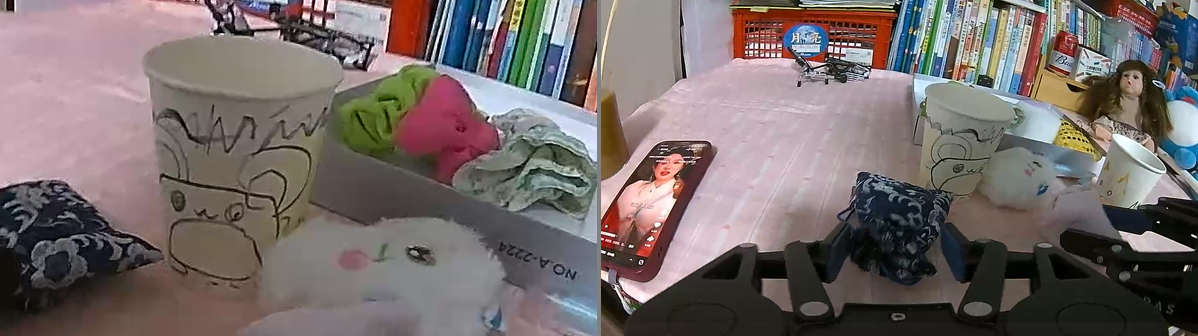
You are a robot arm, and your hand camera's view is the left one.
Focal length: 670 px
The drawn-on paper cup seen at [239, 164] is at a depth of 22.8 centimeters.
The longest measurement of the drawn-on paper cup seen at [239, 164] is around 10.3 centimeters.
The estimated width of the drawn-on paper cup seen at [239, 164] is 6.0 centimeters.
